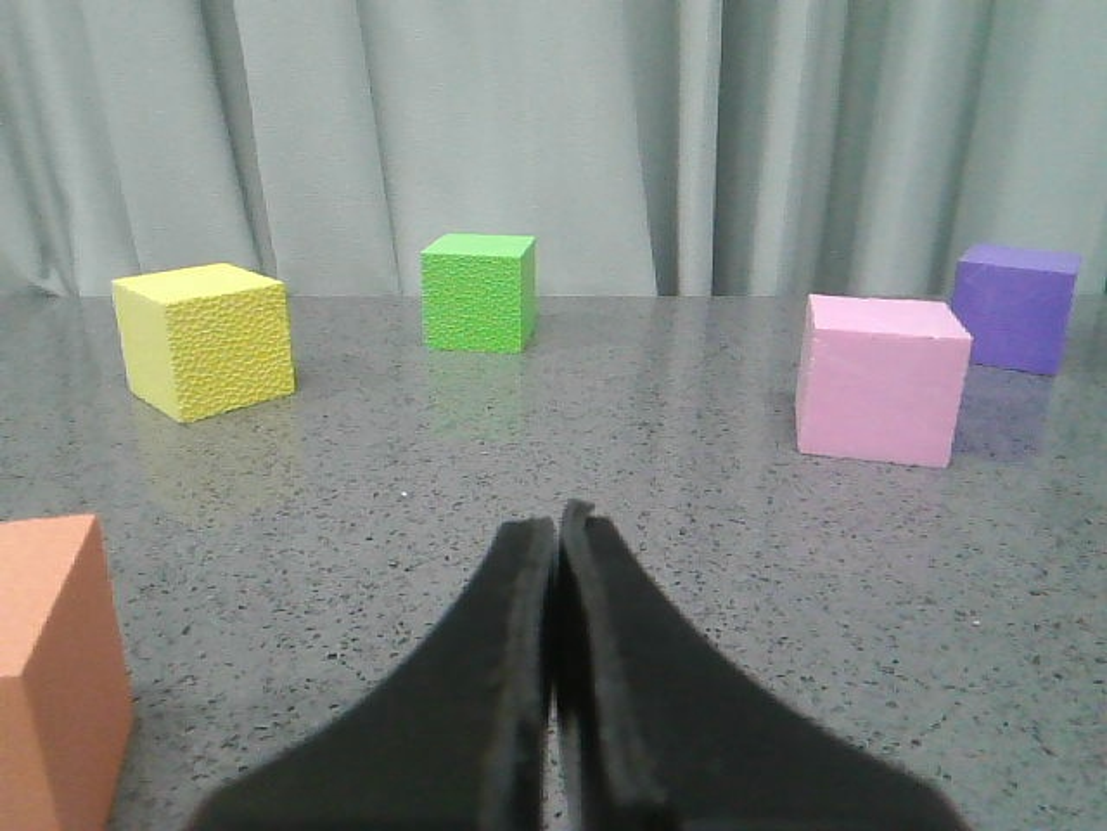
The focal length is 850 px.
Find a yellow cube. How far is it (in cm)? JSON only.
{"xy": [201, 340], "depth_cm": 40.3}
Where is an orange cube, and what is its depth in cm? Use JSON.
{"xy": [54, 665], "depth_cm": 16.8}
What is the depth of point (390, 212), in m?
0.632
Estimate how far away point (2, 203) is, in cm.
61.0
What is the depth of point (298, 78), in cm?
58.1
